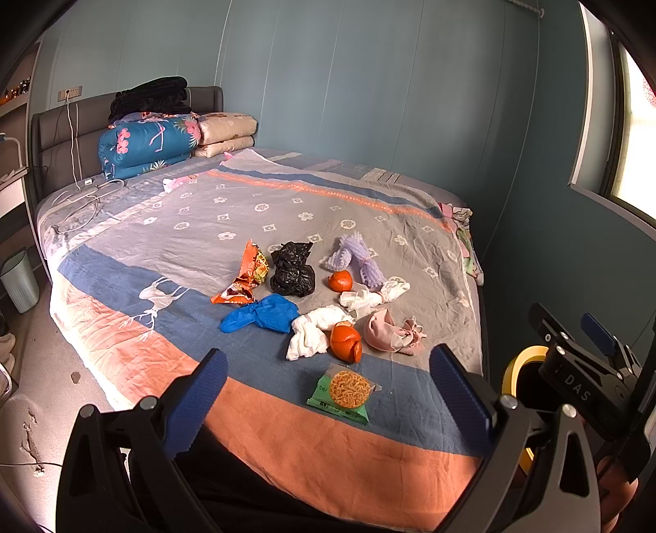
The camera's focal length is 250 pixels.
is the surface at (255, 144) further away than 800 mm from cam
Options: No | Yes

Yes

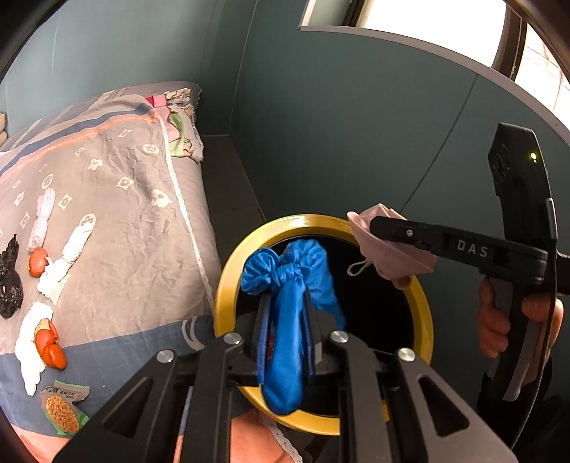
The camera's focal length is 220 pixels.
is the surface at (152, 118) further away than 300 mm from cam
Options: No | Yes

Yes

